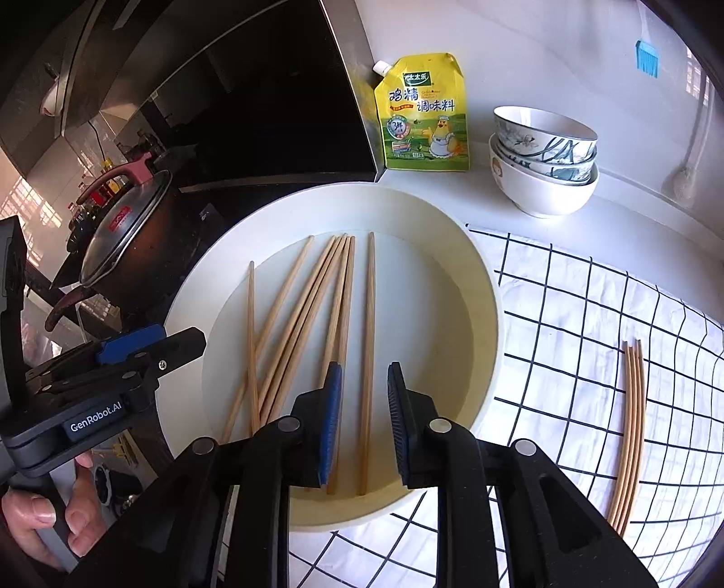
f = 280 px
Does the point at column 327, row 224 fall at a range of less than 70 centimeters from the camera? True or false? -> True.
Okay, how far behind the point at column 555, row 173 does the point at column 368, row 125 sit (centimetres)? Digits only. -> 11.7
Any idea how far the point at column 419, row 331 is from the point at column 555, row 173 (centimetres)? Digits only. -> 20.5
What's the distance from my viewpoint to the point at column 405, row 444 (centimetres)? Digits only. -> 7.3
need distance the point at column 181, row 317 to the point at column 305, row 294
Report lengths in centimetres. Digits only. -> 13.4
